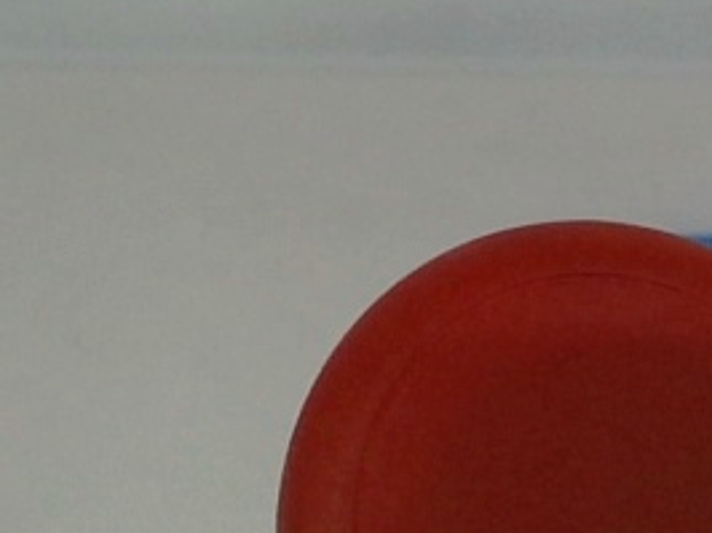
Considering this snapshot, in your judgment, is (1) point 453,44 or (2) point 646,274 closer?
(2) point 646,274

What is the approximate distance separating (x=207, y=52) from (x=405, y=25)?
0.332ft

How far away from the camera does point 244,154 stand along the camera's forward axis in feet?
1.647

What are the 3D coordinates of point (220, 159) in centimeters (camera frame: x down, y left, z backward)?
(-4.8, 6.0, -49.9)

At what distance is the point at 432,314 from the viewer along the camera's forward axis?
6.8 cm

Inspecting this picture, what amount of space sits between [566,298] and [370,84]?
48.2 cm

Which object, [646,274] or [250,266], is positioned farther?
[250,266]

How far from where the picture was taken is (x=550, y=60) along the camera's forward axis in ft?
1.832

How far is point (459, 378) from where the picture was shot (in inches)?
2.58

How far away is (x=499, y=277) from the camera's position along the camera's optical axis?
0.223ft

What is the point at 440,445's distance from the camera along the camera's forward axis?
0.212 ft

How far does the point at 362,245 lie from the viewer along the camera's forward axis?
46.0 cm

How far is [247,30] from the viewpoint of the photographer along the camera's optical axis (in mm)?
552

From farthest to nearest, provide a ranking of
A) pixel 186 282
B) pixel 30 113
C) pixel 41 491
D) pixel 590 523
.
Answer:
1. pixel 30 113
2. pixel 186 282
3. pixel 41 491
4. pixel 590 523

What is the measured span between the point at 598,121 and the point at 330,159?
0.133 meters

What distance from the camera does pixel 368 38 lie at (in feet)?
1.818

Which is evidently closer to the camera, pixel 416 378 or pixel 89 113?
pixel 416 378

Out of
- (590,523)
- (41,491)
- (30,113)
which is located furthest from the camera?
(30,113)

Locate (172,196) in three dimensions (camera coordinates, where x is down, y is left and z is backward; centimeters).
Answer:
(-3.0, 7.8, -48.1)

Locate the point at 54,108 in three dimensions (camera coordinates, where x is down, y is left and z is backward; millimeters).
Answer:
(-75, 141, -524)

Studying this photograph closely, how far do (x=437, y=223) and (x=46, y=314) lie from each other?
16.2 centimetres

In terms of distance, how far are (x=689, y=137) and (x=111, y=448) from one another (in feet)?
0.988
